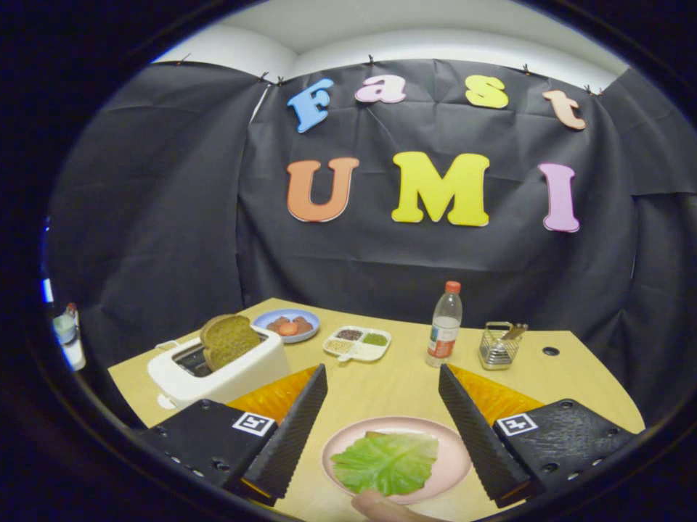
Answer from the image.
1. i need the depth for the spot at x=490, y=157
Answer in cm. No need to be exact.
66 cm
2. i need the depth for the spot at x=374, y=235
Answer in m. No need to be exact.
0.85 m
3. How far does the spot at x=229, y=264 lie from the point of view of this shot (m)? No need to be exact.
0.98 m
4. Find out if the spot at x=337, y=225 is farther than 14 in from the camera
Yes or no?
yes
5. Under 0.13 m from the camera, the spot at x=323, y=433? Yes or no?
no
